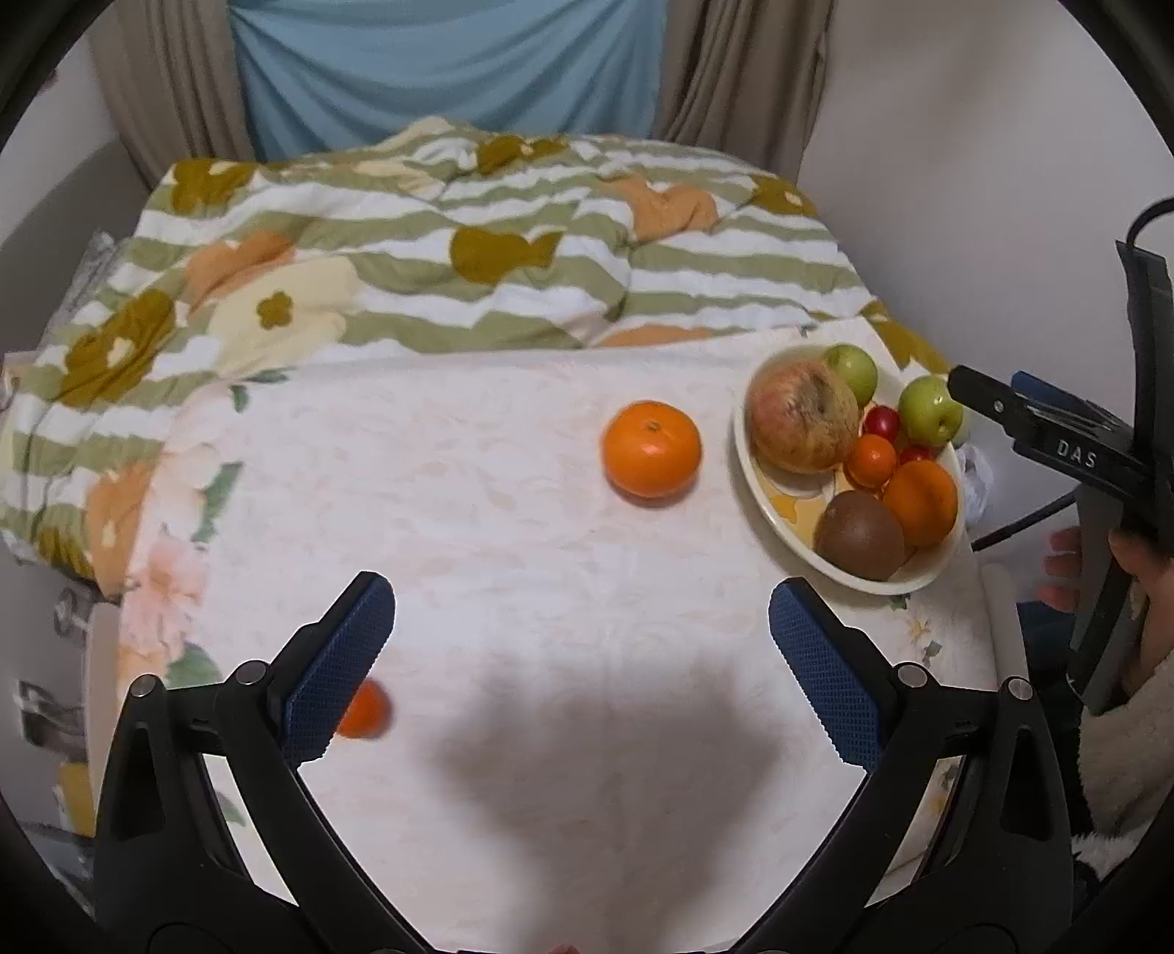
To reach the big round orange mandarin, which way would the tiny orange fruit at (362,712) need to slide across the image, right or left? Right.
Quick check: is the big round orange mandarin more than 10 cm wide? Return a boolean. False
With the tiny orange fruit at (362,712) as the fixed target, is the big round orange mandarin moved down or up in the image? Down.
